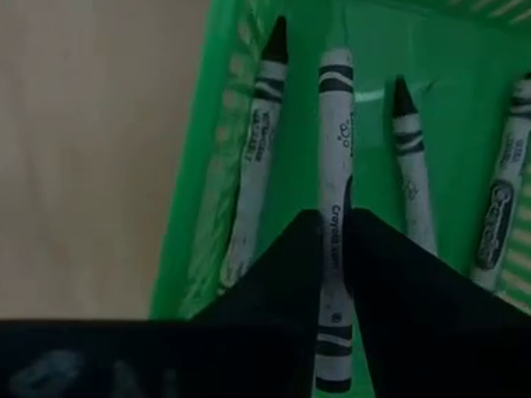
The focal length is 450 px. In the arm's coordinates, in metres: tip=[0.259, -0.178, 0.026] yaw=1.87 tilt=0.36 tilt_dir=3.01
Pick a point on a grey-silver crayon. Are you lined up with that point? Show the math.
Grey-silver crayon: pixel (334, 151)
Where the gripper would land: (316, 215)
Offset right in the image ≈ -0.001 m
Offset up in the image ≈ 0.019 m
Image right, in the arm's axes = (cos(yaw), sin(yaw)) = (cos(1.87), sin(1.87)) = (-0.295, 0.956)
Image up, in the arm's axes = (-sin(yaw), cos(yaw)) = (-0.956, -0.295)
Move = offset right × image right + offset up × image up = -0.001 × (-0.295, 0.956) + 0.019 × (-0.956, -0.295) = (-0.018, -0.007) m
Goal = tip + move = (0.259, -0.178) + (-0.018, -0.007) = (0.241, -0.185) m
Length of the move = √((-0.018)² + (-0.007)²) = 0.019 m
Lined up (within 0.02 m)? 0.019 < 0.02, so yes
